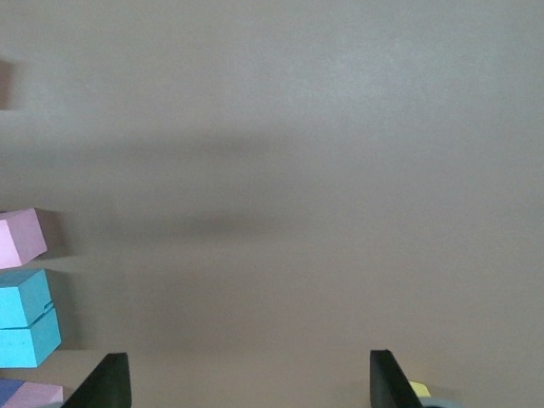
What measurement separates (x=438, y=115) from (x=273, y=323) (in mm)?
360

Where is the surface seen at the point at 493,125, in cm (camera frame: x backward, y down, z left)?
(-50.9, -9.8, -28.0)

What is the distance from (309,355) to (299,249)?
0.17 meters

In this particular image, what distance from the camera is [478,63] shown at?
493 millimetres

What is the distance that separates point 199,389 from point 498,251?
1.570 feet

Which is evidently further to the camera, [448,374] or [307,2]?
[448,374]

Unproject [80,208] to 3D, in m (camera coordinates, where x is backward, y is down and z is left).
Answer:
(-0.562, 0.006, 0.263)

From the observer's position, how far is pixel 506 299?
1.842ft

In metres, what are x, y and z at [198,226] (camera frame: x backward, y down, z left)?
(-0.559, 0.030, 0.100)

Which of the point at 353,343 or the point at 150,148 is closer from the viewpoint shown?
the point at 150,148

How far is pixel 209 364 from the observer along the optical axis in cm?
61.0

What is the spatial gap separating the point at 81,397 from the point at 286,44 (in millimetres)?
463

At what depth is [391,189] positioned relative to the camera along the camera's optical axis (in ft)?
1.75

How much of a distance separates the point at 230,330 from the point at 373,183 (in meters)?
0.29

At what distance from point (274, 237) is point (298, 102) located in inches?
7.13

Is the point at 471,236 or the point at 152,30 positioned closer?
the point at 152,30

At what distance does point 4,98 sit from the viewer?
1.746ft

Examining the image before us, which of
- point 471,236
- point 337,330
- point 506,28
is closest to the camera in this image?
point 506,28

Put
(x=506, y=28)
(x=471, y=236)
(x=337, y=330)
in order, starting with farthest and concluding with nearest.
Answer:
(x=337, y=330) > (x=471, y=236) > (x=506, y=28)

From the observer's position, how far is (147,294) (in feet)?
1.93

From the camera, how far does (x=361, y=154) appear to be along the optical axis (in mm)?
526

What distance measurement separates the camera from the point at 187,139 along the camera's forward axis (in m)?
0.53

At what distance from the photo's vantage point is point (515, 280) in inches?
21.81
